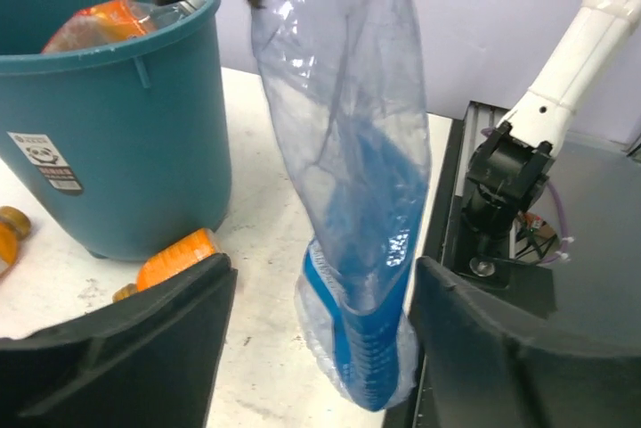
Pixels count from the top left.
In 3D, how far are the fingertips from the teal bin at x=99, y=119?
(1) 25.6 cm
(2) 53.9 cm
1
